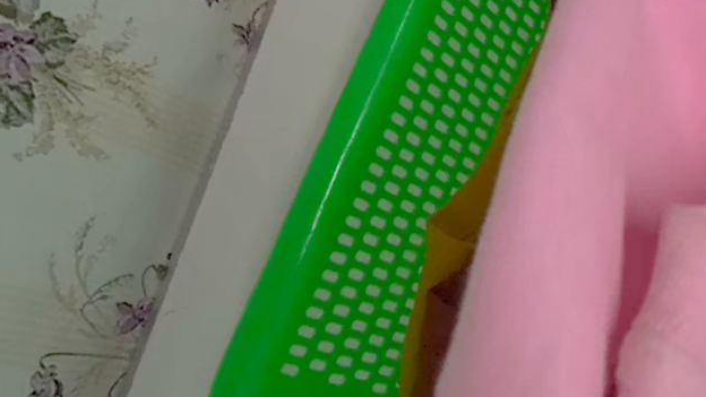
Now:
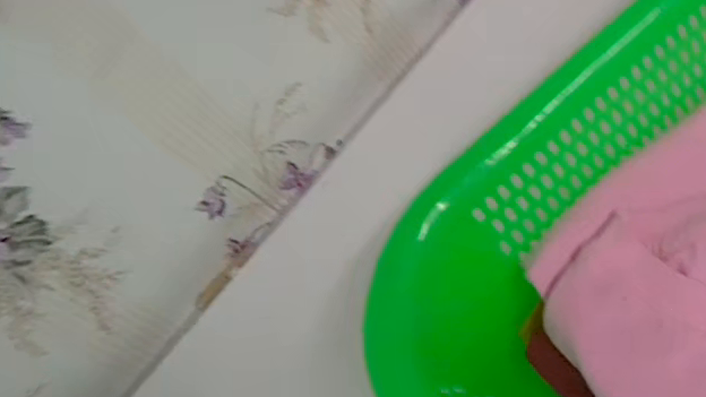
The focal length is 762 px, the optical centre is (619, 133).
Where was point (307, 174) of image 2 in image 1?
[146, 306]
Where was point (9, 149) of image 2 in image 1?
out of view
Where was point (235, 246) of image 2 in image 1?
out of view
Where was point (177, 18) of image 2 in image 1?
out of view
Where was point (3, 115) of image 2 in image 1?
out of view
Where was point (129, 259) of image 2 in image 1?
out of view
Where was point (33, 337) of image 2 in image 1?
out of view
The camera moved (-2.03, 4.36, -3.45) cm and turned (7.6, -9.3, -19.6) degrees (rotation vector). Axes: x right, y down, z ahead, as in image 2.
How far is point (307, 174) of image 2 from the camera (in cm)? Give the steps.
In image 1: (146, 306)
Lens distortion: small, but non-square pixels can throw off triangulation
Depth by eye ~ 51.9 cm
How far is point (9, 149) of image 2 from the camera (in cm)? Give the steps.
In image 1: out of view, so can't triangulate
Depth by eye ~ 39.0 cm
